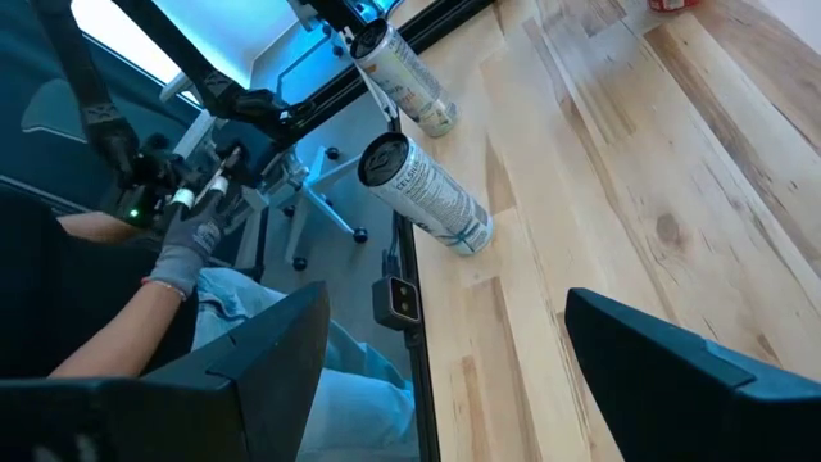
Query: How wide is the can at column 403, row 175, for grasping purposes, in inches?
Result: About 2.1 inches, judging by the image.
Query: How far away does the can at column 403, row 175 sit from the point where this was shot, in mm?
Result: The camera is 345 millimeters from the can at column 403, row 175.
